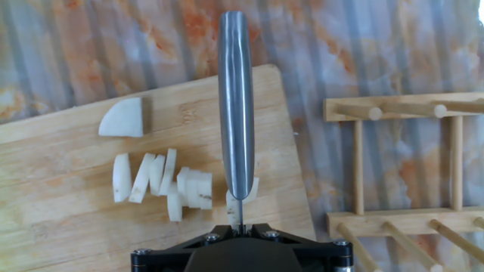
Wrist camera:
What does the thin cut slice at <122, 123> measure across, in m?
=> Approximately 0.034 meters.
